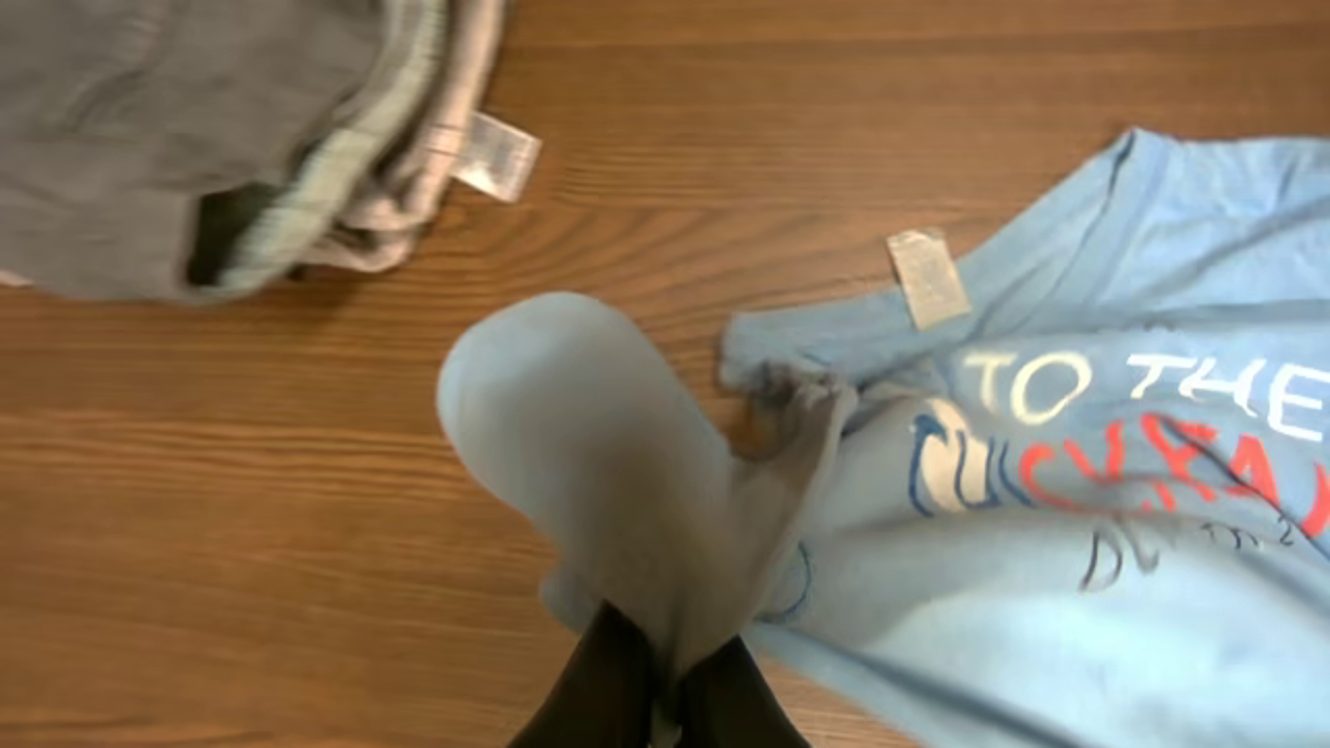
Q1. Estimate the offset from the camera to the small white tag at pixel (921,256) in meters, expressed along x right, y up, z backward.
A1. (0.125, 0.059, -0.331)

